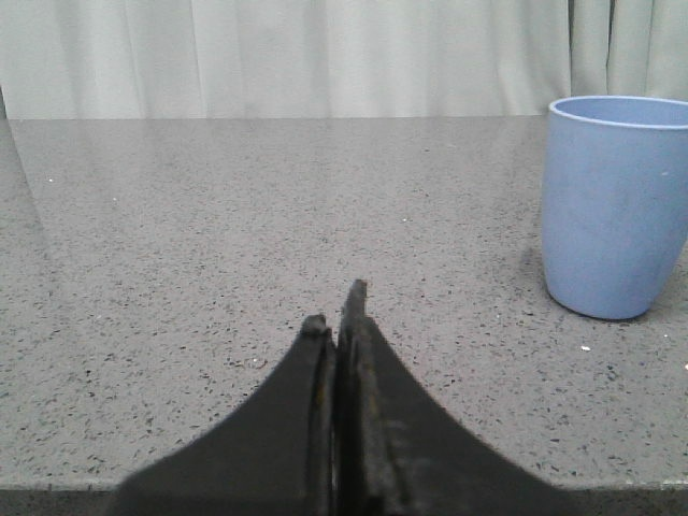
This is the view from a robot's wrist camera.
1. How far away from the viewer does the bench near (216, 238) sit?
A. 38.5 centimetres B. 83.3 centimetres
A. 38.5 centimetres
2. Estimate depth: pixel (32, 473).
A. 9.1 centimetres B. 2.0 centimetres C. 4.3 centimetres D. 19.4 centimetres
D. 19.4 centimetres
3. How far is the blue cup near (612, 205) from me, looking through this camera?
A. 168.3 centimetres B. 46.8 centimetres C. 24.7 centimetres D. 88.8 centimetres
C. 24.7 centimetres
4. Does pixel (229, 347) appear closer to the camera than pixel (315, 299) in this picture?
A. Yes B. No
A. Yes
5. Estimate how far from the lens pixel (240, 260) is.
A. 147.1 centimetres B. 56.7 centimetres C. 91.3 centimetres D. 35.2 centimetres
D. 35.2 centimetres
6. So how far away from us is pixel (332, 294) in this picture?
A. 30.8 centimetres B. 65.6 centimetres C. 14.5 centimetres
A. 30.8 centimetres
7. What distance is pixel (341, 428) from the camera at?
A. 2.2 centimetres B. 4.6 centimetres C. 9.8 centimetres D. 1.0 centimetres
C. 9.8 centimetres
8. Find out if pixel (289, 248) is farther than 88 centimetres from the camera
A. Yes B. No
B. No
